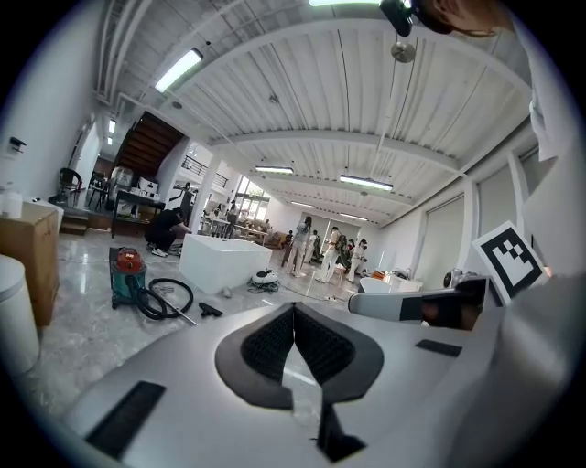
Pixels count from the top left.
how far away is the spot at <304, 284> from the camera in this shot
Around 297.1 cm.
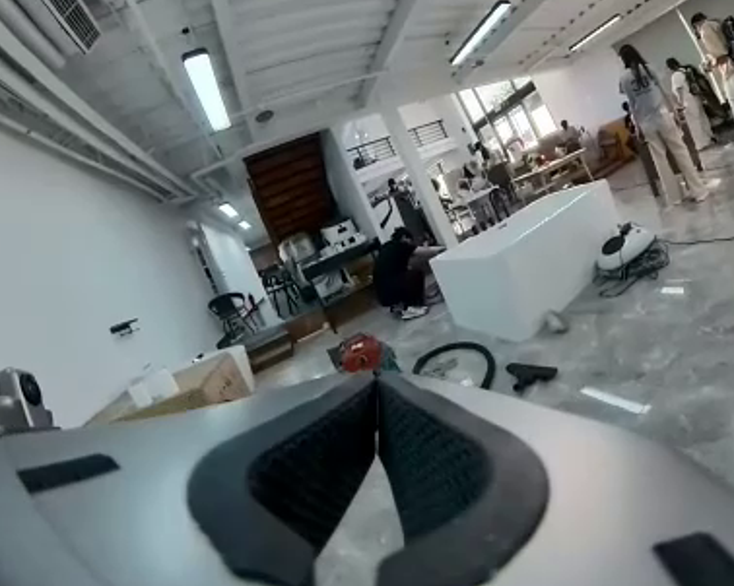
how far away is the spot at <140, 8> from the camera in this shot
Around 105.2 cm.
